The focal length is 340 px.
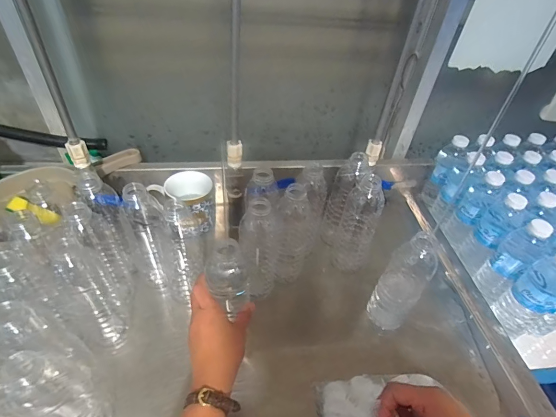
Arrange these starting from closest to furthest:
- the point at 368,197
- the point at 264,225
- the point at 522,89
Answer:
1. the point at 264,225
2. the point at 368,197
3. the point at 522,89

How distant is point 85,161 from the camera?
1.782 feet

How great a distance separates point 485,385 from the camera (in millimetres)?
515

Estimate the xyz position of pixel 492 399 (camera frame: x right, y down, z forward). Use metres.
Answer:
(0.315, 0.280, 0.502)

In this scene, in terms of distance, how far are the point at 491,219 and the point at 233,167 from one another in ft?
1.660

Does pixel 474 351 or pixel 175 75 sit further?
pixel 175 75

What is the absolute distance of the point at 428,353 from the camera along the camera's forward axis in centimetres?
55.3

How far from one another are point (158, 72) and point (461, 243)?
0.739 metres

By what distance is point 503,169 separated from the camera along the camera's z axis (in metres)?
0.674

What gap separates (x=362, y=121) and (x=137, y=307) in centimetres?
58.3

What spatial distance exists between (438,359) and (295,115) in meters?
0.524

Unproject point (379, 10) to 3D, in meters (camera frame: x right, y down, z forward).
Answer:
(0.226, -0.442, 0.760)

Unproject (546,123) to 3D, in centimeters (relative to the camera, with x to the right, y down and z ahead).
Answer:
(57.6, -18.3, 73.3)

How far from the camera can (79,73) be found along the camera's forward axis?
628 mm

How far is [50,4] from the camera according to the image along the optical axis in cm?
55.4

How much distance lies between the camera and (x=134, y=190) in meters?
0.477

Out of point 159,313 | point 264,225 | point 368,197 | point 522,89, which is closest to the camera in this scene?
point 264,225

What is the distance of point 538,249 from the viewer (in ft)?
1.911

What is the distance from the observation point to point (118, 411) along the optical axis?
0.461 m

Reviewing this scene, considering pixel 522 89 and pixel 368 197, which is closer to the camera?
pixel 368 197

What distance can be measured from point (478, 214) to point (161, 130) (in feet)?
2.147

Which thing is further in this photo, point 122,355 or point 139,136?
point 139,136

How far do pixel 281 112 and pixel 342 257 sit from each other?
0.324 meters
